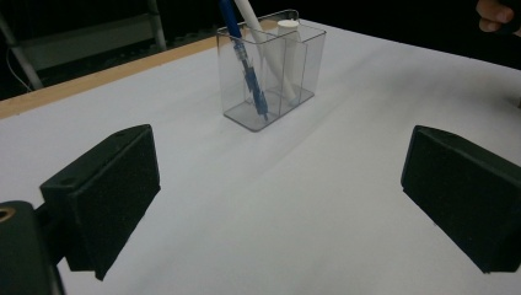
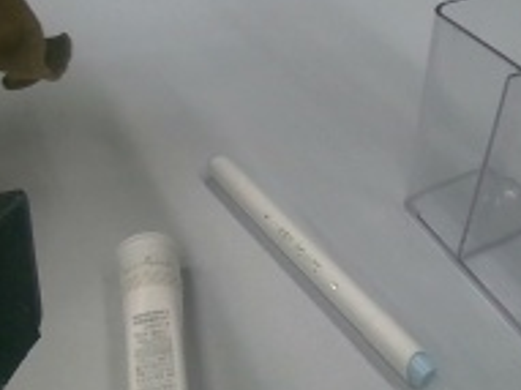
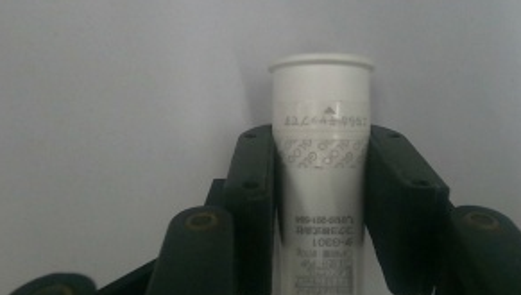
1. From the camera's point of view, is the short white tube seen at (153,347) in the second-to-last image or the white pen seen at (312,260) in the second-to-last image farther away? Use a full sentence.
Measured from the camera, the farther of the white pen seen at (312,260) in the second-to-last image and the short white tube seen at (153,347) in the second-to-last image is the white pen.
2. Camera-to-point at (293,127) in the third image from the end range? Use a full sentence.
From the look of it, the point at (293,127) in the third image from the end is 31.8 centimeters from the camera.
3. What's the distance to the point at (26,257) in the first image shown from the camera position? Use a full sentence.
From where the picture was taken, the point at (26,257) in the first image shown is about 4.4 centimeters away.
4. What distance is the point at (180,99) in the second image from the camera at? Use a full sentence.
Along the camera's viewing axis, the point at (180,99) in the second image is 35.3 centimeters out.
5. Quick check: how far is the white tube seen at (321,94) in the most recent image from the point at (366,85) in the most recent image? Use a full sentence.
The distance from the white tube seen at (321,94) in the most recent image to the point at (366,85) in the most recent image is 1.0 centimeters.
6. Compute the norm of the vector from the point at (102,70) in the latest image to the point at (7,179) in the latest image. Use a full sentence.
The real-world distance between the point at (102,70) in the latest image and the point at (7,179) in the latest image is approximately 4.1 centimeters.
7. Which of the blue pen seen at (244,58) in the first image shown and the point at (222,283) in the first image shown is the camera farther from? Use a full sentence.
Of the blue pen seen at (244,58) in the first image shown and the point at (222,283) in the first image shown, the more remote from the camera is the blue pen seen at (244,58) in the first image shown.
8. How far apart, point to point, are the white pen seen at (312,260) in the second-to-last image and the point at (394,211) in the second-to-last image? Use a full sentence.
The real-world distance between the white pen seen at (312,260) in the second-to-last image and the point at (394,211) in the second-to-last image is approximately 5.8 centimeters.
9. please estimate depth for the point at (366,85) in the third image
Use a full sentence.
The z-distance from the camera to the point at (366,85) in the third image is 7.7 centimeters.
